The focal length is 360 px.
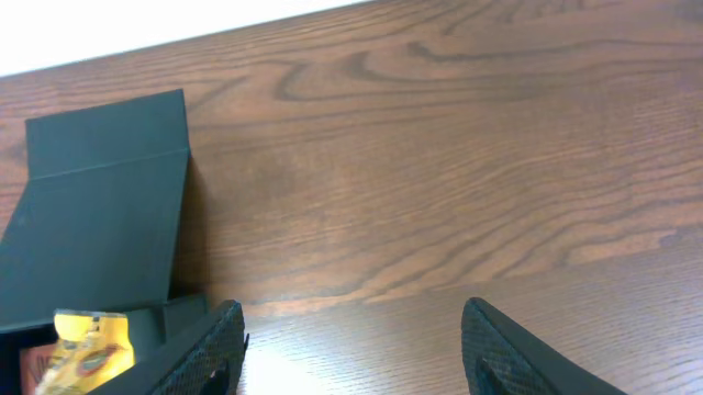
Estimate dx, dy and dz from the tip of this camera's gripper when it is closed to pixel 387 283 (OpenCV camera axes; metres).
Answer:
(0.043, 0.062, 0.297)

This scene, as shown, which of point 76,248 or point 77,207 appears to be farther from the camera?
point 77,207

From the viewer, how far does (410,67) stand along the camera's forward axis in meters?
0.422

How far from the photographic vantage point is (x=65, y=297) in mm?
330

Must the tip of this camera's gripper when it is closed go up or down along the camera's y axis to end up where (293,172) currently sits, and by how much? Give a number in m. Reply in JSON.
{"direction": "up", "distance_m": 0.061}

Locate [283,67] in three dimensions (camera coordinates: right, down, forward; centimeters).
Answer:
(-7.8, -15.5, 43.0)

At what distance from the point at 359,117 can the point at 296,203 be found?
0.407 ft

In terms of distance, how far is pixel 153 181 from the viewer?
1.317 ft

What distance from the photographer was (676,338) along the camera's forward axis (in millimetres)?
369

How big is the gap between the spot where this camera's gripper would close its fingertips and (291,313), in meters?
0.320

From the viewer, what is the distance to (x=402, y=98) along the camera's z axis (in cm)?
41.7

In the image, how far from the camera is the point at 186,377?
0.063m

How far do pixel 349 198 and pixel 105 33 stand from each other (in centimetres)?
34.8

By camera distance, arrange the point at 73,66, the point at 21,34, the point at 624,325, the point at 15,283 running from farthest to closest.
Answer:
the point at 73,66, the point at 21,34, the point at 624,325, the point at 15,283

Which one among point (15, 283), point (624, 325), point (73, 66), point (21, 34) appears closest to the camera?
point (15, 283)

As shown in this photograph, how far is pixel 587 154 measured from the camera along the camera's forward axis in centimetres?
39.8

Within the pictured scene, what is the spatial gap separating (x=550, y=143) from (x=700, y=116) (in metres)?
0.167

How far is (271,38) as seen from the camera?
43.5cm

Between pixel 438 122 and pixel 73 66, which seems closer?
pixel 438 122

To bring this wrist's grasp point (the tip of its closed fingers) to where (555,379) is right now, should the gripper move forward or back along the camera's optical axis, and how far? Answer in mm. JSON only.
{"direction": "back", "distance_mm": 39}

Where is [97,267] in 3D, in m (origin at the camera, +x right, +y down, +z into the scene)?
(-0.246, 0.070, 0.346)

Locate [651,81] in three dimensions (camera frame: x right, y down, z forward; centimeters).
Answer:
(34.8, -13.1, 40.4)

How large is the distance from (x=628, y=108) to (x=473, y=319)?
446 millimetres

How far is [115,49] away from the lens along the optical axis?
442 mm

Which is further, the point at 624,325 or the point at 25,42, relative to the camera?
the point at 25,42

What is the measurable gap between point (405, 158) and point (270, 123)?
0.538 ft

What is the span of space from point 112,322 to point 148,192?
0.459 feet
